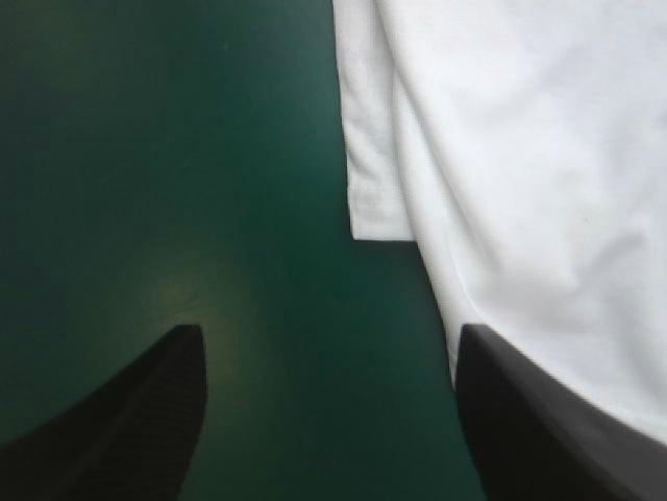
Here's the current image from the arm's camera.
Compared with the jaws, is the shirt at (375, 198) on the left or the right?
right
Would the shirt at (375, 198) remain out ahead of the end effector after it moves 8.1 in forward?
No
